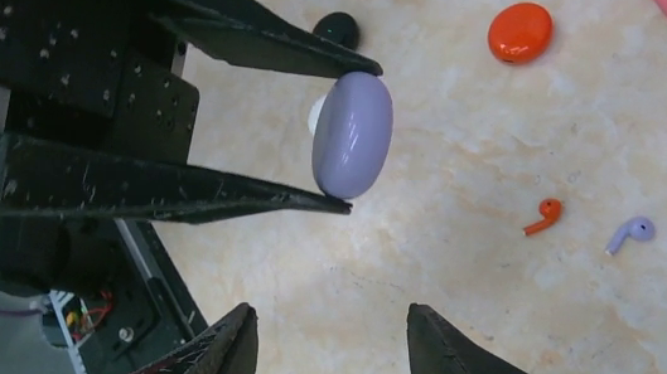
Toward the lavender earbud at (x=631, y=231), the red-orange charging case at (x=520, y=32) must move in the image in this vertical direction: down.
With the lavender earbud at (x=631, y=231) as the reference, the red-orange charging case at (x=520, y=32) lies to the left in the picture.
